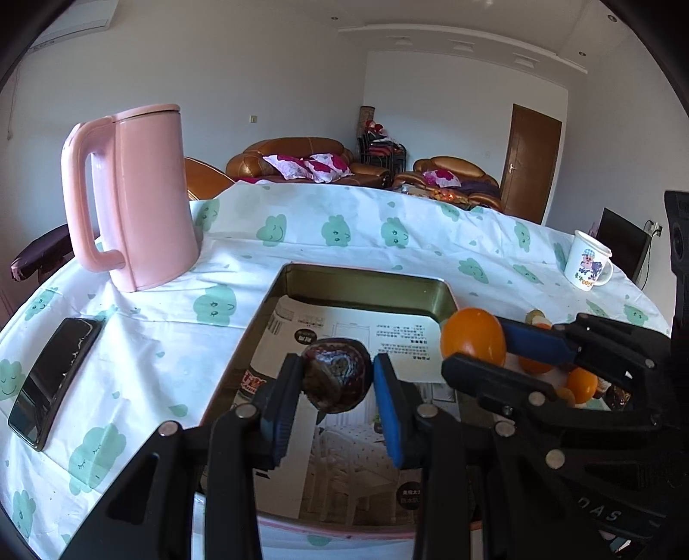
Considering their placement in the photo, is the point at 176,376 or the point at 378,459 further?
the point at 176,376

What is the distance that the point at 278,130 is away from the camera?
8.651 feet

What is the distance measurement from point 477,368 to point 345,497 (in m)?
0.098

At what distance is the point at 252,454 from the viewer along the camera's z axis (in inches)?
2.49

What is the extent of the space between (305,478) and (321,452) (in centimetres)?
2.0

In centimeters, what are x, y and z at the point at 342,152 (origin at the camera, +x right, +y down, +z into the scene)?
(7.8, -200.4, 332.1)

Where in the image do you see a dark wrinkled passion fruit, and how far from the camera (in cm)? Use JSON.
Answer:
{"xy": [338, 374], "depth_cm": 11.3}

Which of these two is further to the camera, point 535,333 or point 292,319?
point 292,319

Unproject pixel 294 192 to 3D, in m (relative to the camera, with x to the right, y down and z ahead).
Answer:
(-0.070, -0.167, 0.404)

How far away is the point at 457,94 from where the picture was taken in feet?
9.794

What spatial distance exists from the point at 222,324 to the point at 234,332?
0.052ft

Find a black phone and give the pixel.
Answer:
(54, 379)

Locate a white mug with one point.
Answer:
(587, 265)

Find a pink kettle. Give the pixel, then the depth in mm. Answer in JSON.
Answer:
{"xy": [134, 198], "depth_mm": 208}

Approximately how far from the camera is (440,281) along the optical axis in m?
0.221

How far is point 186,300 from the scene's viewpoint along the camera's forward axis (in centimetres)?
23.7

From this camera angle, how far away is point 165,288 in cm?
25.7

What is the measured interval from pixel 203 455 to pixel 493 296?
1.113 ft

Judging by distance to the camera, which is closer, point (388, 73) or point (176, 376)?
point (176, 376)

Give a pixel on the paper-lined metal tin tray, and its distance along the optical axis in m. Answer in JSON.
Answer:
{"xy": [365, 282], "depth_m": 0.236}

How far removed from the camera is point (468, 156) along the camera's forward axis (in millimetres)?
3412

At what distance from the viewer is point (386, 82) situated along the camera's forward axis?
3.412 m
